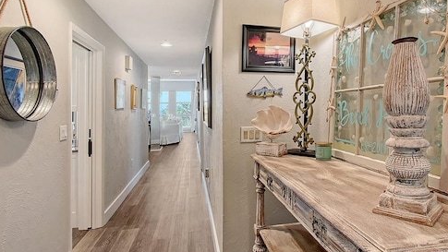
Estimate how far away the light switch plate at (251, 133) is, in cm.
198.2
